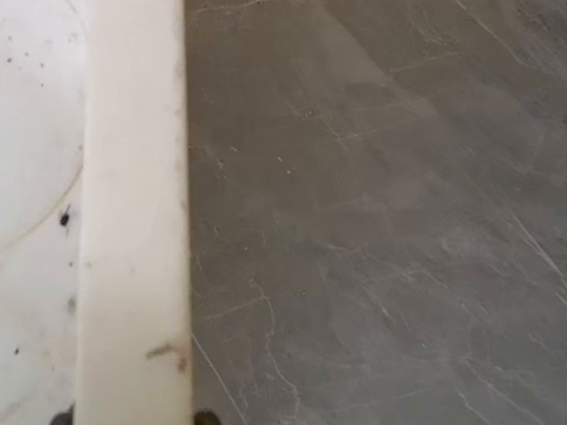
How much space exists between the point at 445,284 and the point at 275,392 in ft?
0.383

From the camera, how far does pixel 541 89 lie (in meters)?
0.437

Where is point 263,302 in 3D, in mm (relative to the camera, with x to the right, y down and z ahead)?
(-16, 47, 364)

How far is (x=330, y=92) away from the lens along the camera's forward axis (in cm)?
40.1

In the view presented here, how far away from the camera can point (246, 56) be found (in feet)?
1.288

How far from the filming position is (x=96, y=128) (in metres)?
0.088

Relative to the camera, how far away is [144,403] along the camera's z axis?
0.081 metres

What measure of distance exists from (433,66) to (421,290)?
137 mm

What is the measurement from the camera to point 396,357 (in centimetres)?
37.7

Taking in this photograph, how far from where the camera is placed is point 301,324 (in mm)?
367

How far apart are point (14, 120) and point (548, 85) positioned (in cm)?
39.8

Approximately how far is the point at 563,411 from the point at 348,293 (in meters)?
0.124

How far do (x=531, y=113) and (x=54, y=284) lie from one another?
385 millimetres

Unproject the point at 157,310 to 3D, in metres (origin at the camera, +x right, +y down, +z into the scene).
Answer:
(-0.018, 0.013, 0.084)

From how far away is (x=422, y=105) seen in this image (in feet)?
1.358

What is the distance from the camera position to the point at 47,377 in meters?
0.103

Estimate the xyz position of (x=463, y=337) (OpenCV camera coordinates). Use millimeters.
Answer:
(93, 62, 389)
